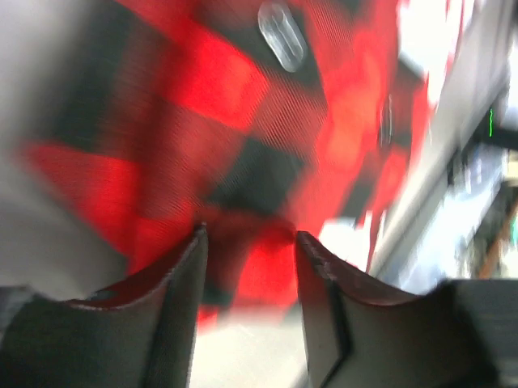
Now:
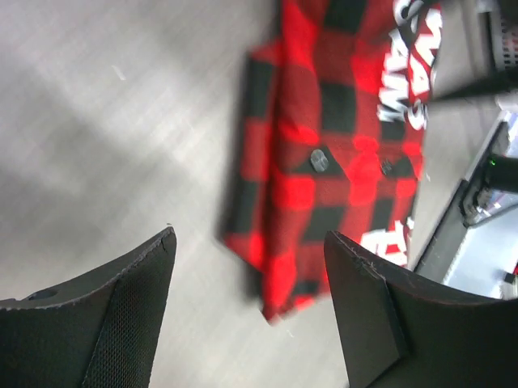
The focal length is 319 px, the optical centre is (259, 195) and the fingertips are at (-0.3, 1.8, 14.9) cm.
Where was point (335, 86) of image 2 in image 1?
out of view
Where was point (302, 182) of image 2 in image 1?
[242, 67]
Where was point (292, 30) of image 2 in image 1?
out of view
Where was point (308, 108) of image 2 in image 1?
out of view
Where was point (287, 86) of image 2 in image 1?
out of view
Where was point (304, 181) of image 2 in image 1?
[246, 69]
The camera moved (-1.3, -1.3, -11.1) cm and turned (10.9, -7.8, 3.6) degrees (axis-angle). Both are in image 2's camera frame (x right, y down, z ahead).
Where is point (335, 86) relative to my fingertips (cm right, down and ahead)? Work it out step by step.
Same point in image 1: out of view, so can't triangulate
Depth ≈ 23.1 cm
Right of the camera = (x − centre x) × depth ÷ focal length = (335 − 259) × 23.1 ÷ 319 = 5.5 cm
Down from the camera = (y − centre y) × depth ÷ focal length = (86 − 195) × 23.1 ÷ 319 = -7.9 cm
From the fingertips = (right, down, depth) − fingertips = (5.5, -7.9, 23.1) − (-0.3, 1.8, 14.9) = (5.8, -9.7, 8.2) cm
Is that point where the fingertips would close? no
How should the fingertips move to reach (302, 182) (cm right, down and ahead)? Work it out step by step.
Same point in image 1: (242, 67)
Lens distortion: small
Without the rotation = (242, 67) rotated by (-10.9, 7.8, -3.6) degrees = (280, 133)
Parallax in y = 133 − 182 = -49 px
Pixels from centre = 133 − 195 = -62 px
Depth = (focal length × move down − pixels from centre × move ahead) ÷ parallax = (319 × (-1.3) − (-62) × (-11.1)) ÷ (-49) = (-414.7 − 688.2) ÷ (-49) = -1102.9 ÷ (-49) = 22.5 cm
Right of the camera = (x − centre x) × depth ÷ focal length = (302 − 259) × 22.5 ÷ 319 = 3.0 cm
Down from the camera = (y − centre y) × depth ÷ focal length = (182 − 195) × 22.5 ÷ 319 = -0.9 cm
From the fingertips = (right, down, depth) − fingertips = (3.0, -0.9, 22.5) − (-0.3, 1.8, 14.9) = (3.3, -2.7, 7.6) cm
Is that point where the fingertips would close? no
